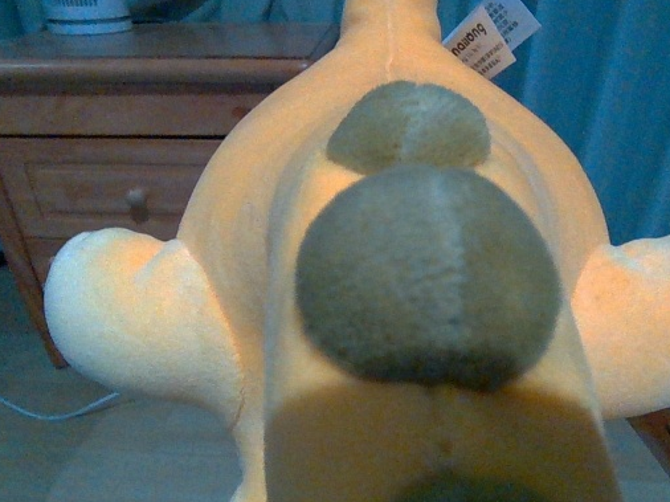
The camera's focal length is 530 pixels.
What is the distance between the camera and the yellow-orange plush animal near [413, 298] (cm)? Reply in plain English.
Roughly 5.2 cm.
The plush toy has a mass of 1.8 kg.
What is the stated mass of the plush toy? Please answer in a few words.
1.8 kg
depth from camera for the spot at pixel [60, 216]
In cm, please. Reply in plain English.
I'd say 73.7 cm.
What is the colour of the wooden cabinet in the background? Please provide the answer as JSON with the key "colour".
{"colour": "brown"}
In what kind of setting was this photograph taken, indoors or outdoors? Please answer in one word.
Indoors
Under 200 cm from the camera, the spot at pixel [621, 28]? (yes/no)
Yes
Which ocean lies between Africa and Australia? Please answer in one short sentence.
The Indian Ocean lies between Africa and Australia.
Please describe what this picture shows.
The picture shows a close view of a yellow-orange plush toy with greyish-green rounded patches, with a wooden cabinet and a blue-green curtain behind it.
